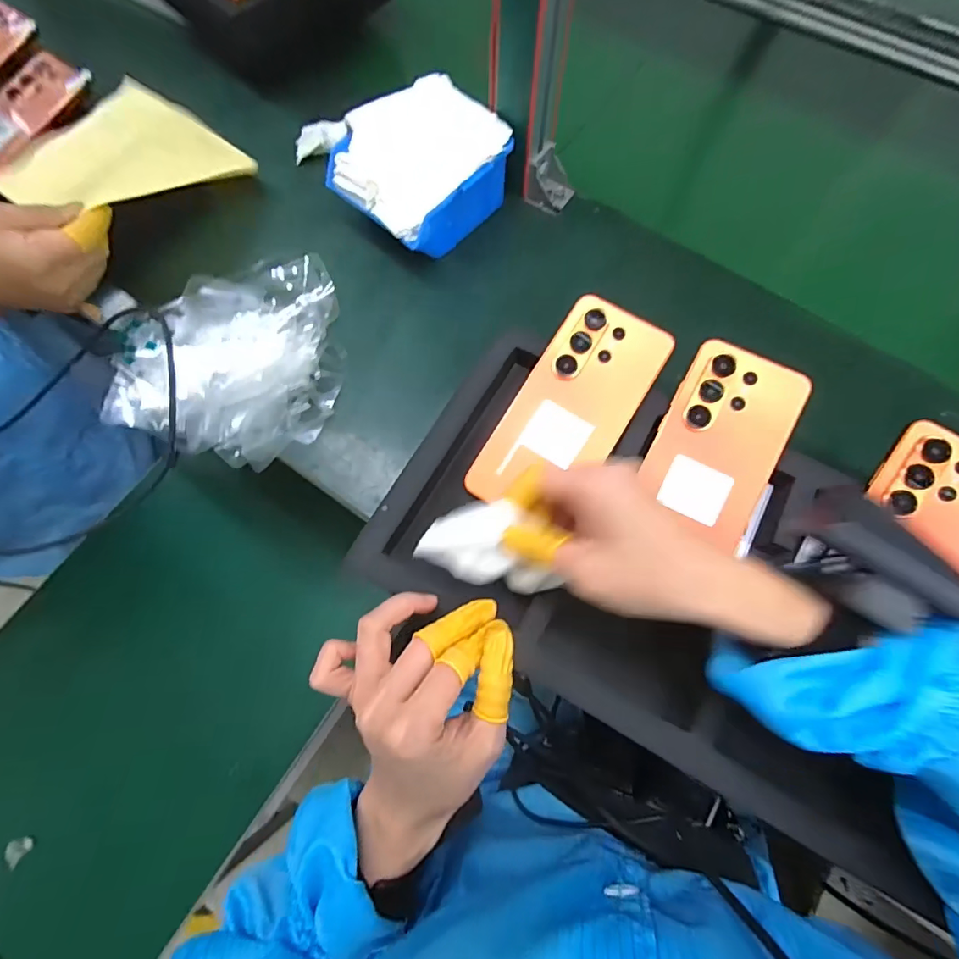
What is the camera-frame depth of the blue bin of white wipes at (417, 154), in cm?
45.8
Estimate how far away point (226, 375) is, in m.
0.413
